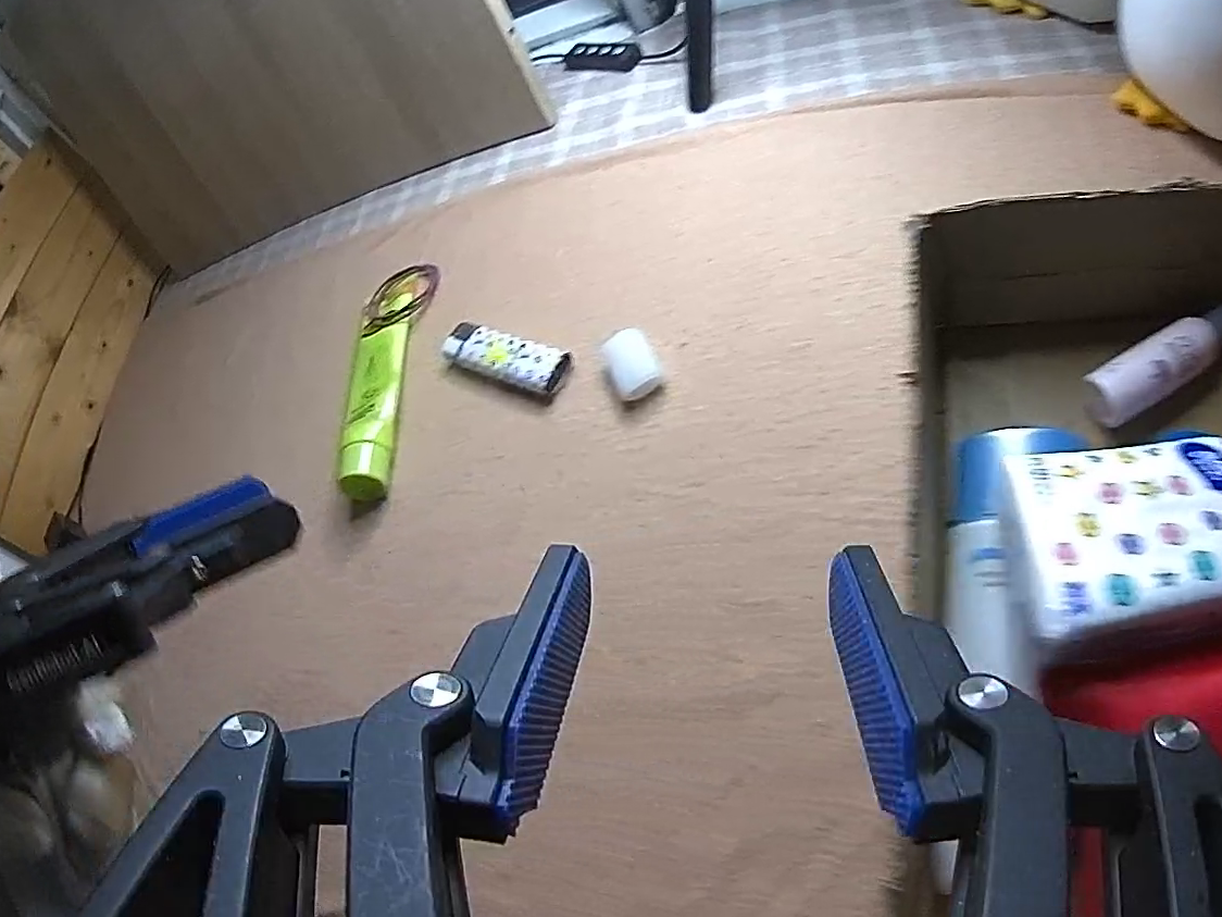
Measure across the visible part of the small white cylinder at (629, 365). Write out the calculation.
Real size ≈ 3.3 cm
Opposite edges: (614, 334), (646, 398)
Size in the image = sqrt((646 - 614)^2 + (398 - 334)^2) = 72 px
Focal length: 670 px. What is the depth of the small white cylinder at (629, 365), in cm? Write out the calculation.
Depth = focal length * real size / size in the image = 670 * 3.3 / 72 = 30.7 cm
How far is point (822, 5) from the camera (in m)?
0.408
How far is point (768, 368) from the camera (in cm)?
27.9
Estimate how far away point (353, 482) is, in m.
0.306
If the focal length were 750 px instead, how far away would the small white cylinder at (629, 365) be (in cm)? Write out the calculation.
Depth = focal length * real size / size in the image = 750 * 3.3 / 72 = 34.4 cm
